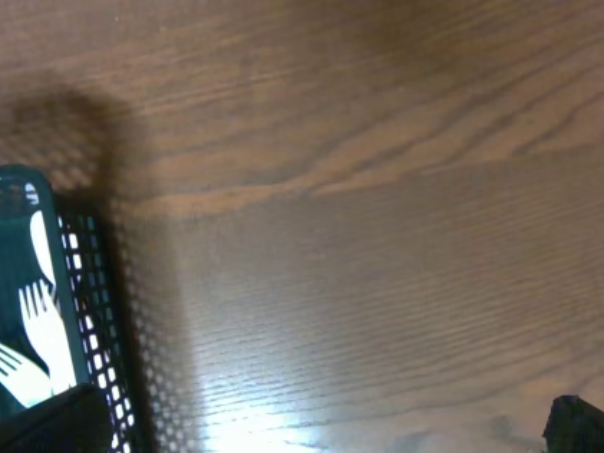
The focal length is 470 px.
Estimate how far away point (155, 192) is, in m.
0.33
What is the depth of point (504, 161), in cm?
32.4
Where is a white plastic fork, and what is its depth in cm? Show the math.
Location: (10, 367)
Edges: (4, 385), (29, 360)
Size in the image = sqrt((29 - 4)**2 + (385 - 360)**2) = 35 px
Actual size ~ 2.4 cm
Distance from the camera = focal length * actual size / size in the image = 470 * 2.4 / 35 = 32.2 cm
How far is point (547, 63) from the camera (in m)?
0.32
